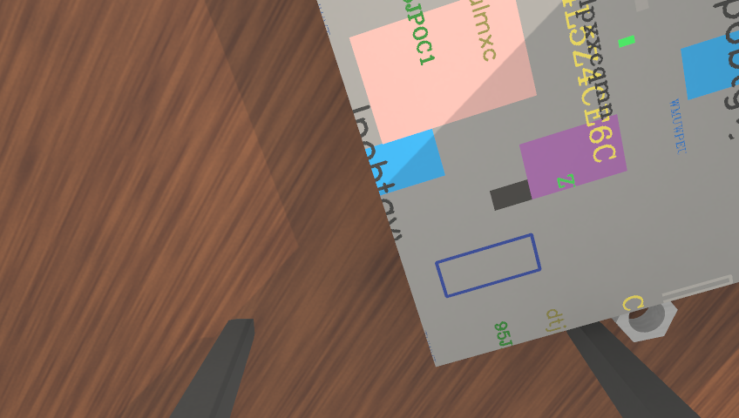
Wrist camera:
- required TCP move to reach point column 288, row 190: Left by 2.8 cm; up by 2.7 cm; forward by 1.5 cm
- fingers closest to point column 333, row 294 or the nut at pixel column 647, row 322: Point column 333, row 294
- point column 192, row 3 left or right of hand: Left
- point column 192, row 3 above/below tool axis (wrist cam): Up by 6.9 cm
